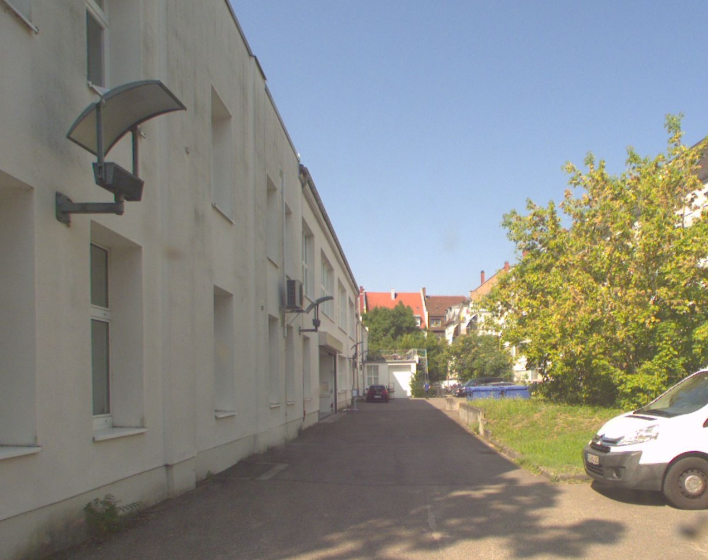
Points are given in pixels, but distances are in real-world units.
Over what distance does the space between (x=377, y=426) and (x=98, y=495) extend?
47.0 feet

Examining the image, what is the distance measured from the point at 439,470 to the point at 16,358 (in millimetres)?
6685

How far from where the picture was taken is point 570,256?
54.9ft

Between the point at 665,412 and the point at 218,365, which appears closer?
the point at 665,412

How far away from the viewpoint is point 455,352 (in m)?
63.6

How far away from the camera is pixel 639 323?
13402 mm

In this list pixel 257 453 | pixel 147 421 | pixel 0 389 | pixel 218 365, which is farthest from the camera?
pixel 257 453

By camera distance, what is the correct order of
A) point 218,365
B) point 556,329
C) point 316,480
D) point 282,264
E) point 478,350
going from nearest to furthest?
point 316,480 < point 218,365 < point 556,329 < point 282,264 < point 478,350

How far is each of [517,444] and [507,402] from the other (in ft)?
19.8

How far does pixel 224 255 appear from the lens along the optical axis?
1053 centimetres

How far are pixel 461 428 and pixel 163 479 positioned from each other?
42.4ft

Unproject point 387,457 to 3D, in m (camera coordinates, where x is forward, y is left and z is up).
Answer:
(11.29, -0.72, -3.80)

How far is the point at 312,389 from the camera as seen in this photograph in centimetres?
2048

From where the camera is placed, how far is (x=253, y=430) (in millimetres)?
11681

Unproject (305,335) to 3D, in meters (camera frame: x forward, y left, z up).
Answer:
(19.54, 1.70, -2.02)

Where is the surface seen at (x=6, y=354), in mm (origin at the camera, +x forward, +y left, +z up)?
(5039, 3026, -682)

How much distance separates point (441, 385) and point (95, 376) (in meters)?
64.5

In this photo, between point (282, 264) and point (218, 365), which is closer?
point (218, 365)

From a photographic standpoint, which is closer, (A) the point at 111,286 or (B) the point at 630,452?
(B) the point at 630,452

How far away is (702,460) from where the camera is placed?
19.5 feet

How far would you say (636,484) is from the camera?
6036mm

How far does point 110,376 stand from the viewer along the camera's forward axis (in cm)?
692

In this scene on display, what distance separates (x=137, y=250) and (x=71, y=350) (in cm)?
201
